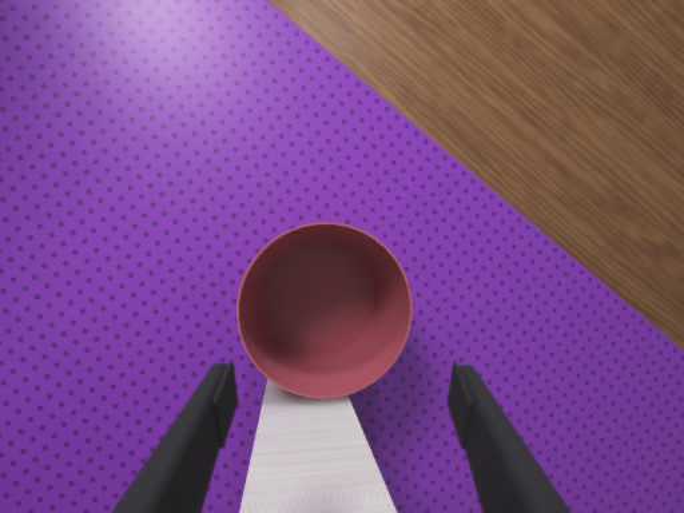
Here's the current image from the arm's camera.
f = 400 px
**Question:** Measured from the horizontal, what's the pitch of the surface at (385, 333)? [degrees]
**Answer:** 85

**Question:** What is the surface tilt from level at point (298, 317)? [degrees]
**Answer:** 0

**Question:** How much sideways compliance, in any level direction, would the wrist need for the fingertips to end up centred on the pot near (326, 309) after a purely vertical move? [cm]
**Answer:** 0.9

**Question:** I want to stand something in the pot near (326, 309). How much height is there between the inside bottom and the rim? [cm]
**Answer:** 8.2

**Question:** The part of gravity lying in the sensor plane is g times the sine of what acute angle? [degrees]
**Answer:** 7

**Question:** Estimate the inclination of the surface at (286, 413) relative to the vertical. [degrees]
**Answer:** 0

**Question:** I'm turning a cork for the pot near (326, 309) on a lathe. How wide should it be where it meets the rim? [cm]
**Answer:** 11.0

